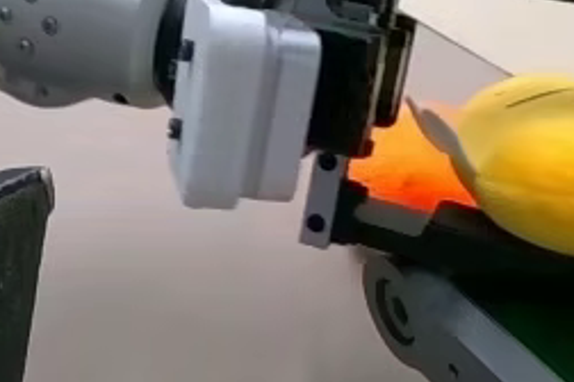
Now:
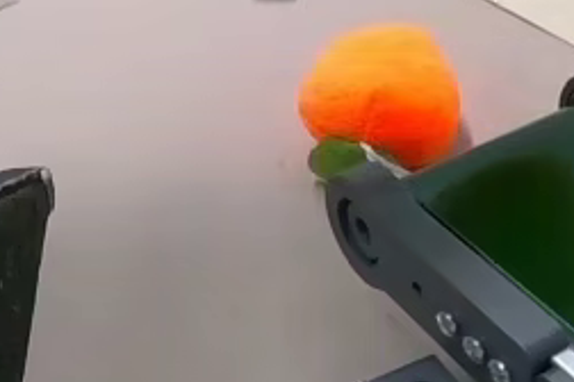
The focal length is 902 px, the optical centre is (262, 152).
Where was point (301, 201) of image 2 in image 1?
[332, 272]
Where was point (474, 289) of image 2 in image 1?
[511, 375]
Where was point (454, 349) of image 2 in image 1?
out of view
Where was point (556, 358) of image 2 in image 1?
out of view
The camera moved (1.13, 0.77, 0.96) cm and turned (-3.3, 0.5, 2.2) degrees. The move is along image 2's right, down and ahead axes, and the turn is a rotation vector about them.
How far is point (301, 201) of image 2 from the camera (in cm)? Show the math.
In image 1: (332, 272)
Lens distortion: small
With the camera's turn undone = (332, 272) rotated by (3.3, -0.5, -2.2) degrees = (327, 217)
Disparity in x = 327 - 301 = 26 px
Pixels from centre = 327 - 262 = 65 px
Depth = (focal length · move right - pixels from centre · move ahead) / disparity = (902 · 1.13 - 65 · 0.96) / 26 = (1019.26 - 62.4) / 26 = 956.86 / 26 = 36.8 cm
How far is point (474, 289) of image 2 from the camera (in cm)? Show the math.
In image 1: (511, 375)
Lens distortion: small
With the camera's turn undone = (511, 375) rotated by (3.3, -0.5, -2.2) degrees = (507, 311)
Disparity in x = 507 - 474 = 33 px
Pixels from centre = 507 - 262 = 245 px
Depth = (focal length · move right - pixels from centre · move ahead) / disparity = (902 · 1.13 - 245 · 0.96) / 33 = (1019.26 - 235.2) / 33 = 784.06 / 33 = 23.8 cm
